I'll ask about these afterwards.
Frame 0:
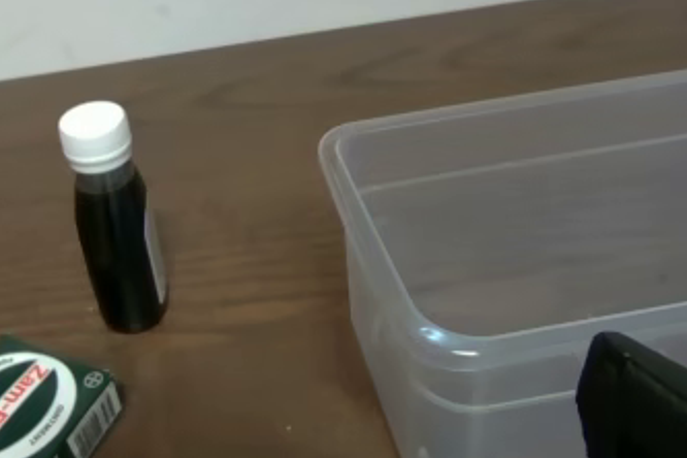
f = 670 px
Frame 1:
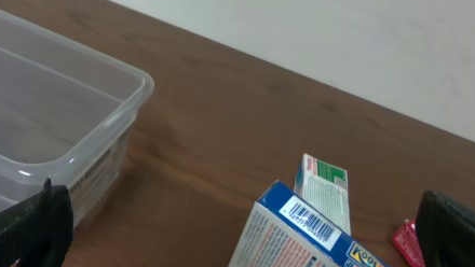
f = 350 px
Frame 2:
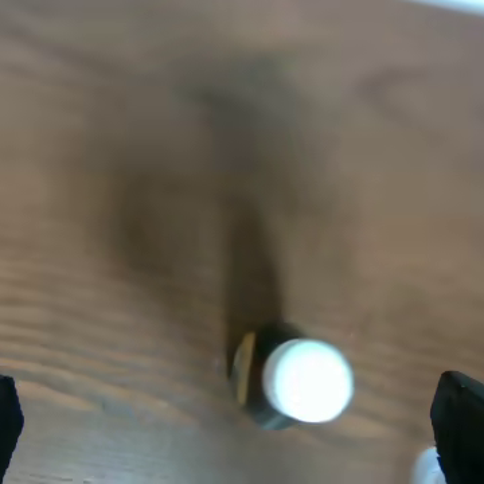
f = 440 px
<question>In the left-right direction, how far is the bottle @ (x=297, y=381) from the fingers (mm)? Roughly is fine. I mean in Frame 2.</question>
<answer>right by 31 millimeters</answer>
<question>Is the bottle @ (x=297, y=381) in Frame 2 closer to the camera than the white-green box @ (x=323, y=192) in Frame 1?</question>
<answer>yes</answer>
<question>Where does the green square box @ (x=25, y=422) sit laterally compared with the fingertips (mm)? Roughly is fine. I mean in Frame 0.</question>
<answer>left by 90 millimeters</answer>
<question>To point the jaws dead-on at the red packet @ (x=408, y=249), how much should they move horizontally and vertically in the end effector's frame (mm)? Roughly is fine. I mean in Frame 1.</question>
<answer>right by 156 millimeters, down by 204 millimeters</answer>
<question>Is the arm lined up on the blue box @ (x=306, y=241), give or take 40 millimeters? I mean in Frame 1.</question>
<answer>no</answer>
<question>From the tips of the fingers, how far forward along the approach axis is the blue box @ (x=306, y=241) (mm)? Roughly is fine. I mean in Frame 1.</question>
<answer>66 millimeters</answer>
